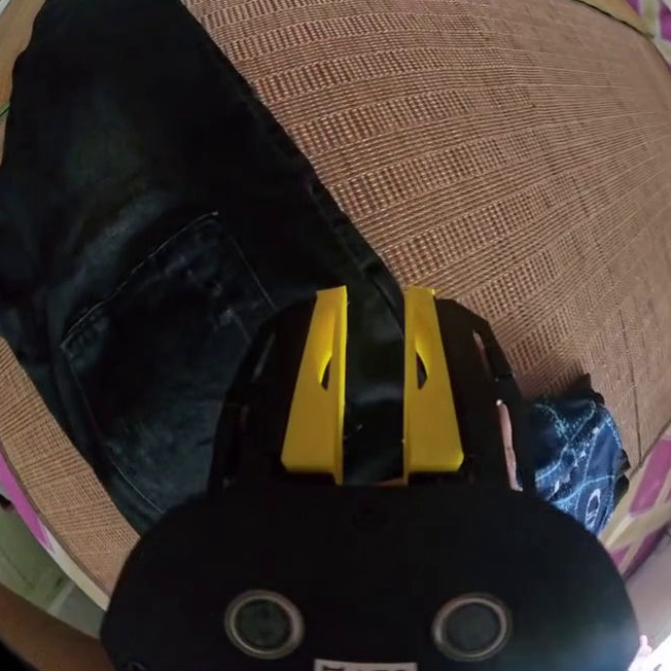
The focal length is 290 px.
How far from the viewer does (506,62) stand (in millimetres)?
297

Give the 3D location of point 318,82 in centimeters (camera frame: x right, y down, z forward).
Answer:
(-3.2, -30.2, 27.1)

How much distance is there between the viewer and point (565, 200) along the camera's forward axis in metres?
0.323

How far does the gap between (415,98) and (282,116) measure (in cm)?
18.2

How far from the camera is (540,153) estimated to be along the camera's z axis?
31.6 centimetres

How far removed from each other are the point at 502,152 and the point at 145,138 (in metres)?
0.463

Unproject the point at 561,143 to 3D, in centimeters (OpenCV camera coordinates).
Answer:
(36.9, -31.2, 31.8)

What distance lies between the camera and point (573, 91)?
31.2 centimetres

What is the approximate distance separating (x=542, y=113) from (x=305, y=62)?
39.4 cm

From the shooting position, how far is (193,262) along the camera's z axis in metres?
0.251

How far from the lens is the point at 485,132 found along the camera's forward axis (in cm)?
30.3

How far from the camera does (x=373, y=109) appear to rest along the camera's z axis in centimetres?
28.7

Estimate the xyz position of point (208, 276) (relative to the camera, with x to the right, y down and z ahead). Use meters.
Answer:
(-0.115, -0.050, 0.247)

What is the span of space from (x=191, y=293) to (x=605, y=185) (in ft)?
2.161

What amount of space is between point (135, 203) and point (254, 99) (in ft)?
0.567

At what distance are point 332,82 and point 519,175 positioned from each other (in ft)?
0.927

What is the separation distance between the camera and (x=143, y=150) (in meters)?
0.253

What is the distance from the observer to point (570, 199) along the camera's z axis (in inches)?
12.73
